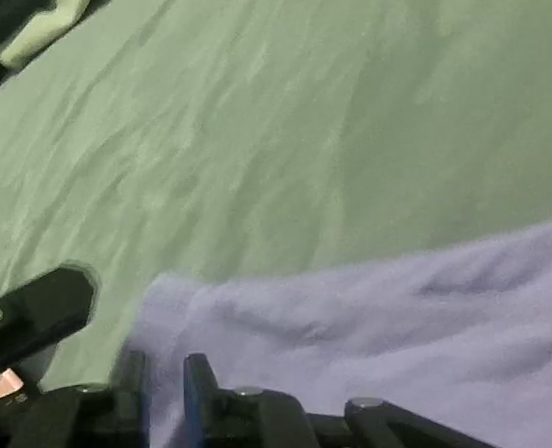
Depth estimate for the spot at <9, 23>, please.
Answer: 714 millimeters
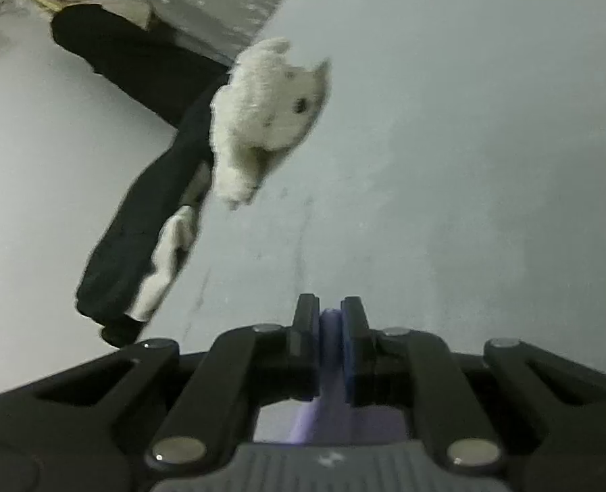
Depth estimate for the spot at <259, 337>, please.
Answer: 101 millimeters
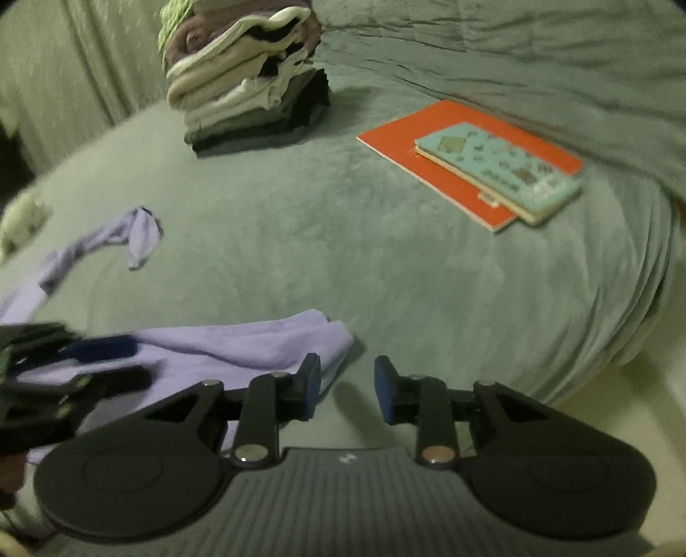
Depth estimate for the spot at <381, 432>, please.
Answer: 163 millimeters
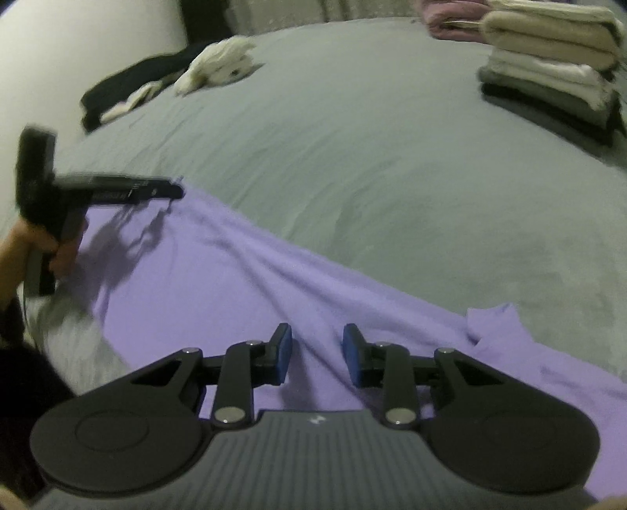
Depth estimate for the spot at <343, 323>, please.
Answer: 166 millimeters
